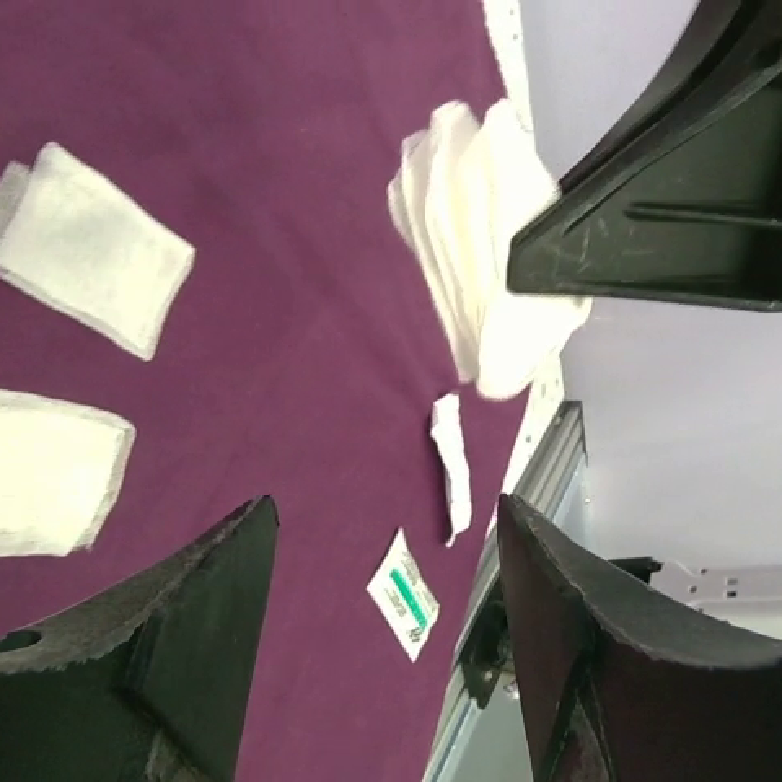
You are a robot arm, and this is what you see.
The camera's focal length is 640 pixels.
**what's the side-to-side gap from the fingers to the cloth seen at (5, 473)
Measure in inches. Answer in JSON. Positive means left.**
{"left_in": 5}

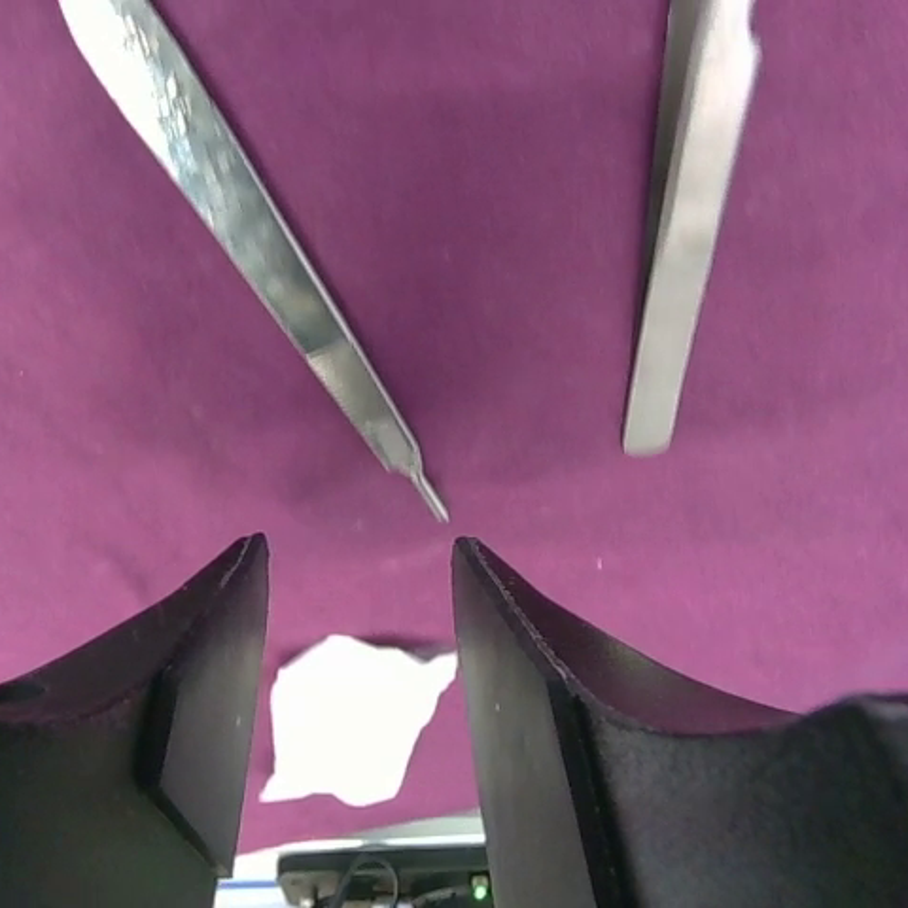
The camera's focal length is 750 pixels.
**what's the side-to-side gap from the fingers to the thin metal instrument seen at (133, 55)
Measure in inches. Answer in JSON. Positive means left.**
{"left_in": 1}

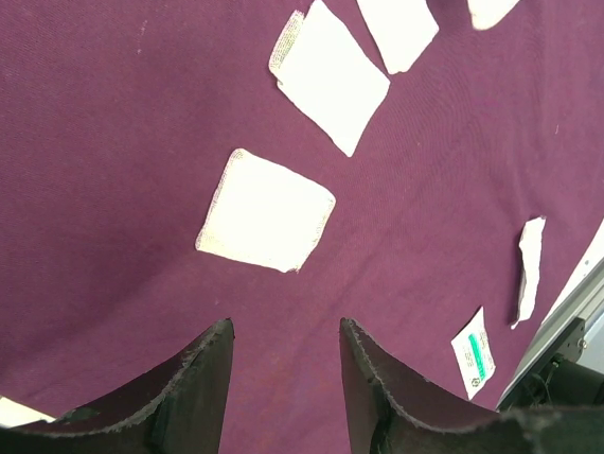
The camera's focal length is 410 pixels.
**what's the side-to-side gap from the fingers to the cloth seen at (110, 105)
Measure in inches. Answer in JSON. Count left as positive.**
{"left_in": 3}

